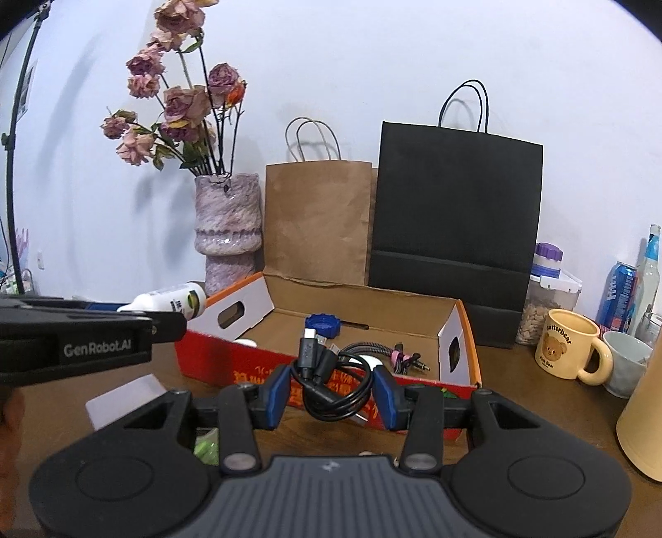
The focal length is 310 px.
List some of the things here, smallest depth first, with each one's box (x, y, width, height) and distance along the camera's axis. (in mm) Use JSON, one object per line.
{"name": "white plastic bottle", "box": [118, 281, 89, 40], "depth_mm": 201}
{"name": "yellow bear mug", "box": [535, 309, 78, 76], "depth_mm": 335}
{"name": "clear plastic jar", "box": [516, 270, 66, 76], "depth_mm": 406}
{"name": "black paper bag", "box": [369, 92, 174, 255], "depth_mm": 410}
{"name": "blue plastic object", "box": [305, 314, 36, 25], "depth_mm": 449}
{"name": "red cardboard box", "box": [175, 273, 306, 125], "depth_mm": 468}
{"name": "marbled flower vase", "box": [194, 174, 68, 121], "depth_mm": 513}
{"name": "brown paper bag", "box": [264, 117, 109, 167], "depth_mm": 515}

